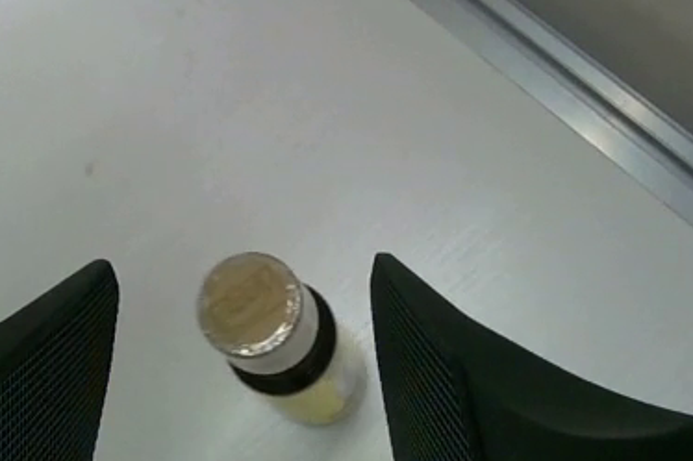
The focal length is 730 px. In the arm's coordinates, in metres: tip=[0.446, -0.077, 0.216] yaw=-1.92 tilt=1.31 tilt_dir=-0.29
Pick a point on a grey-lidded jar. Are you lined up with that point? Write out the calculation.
Grey-lidded jar: at (277, 332)
Spot straight below the gripper: (281, 321)
Error right in the image ≈ -0.001 m
Error up in the image ≈ -0.003 m
Image right, in the arm's axes = (cos(yaw), sin(yaw)) = (cos(-1.92), sin(-1.92)) = (-0.342, -0.940)
Image up, in the arm's axes = (-sin(yaw), cos(yaw)) = (0.940, -0.342)
Move = error right × image right + error up × image up = -0.001 × (-0.342, -0.940) + (-0.003) × (0.940, -0.342) = (-0.002, 0.002) m
New position = tip + move = (0.446, -0.077) + (-0.002, 0.002) = (0.444, -0.075) m
Length of the move = √((-0.002)² + 0.002²) = 0.003 m
Lined up (within 0.02 m)? 0.003 < 0.02, so yes
